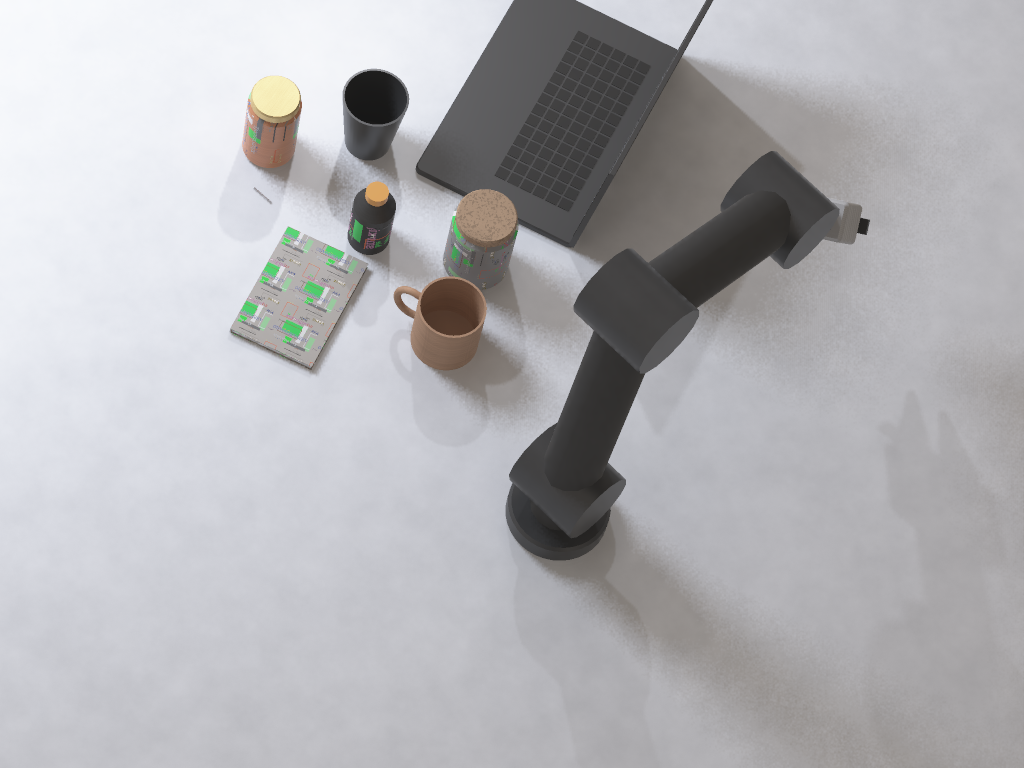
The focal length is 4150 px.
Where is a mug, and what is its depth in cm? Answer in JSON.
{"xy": [445, 321], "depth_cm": 547.7}
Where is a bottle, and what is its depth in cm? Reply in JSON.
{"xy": [371, 219], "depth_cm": 543.3}
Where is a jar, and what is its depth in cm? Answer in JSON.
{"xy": [481, 238], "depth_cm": 539.4}
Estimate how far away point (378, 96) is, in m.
5.553
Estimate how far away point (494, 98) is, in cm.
563.1
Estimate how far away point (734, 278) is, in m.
5.052
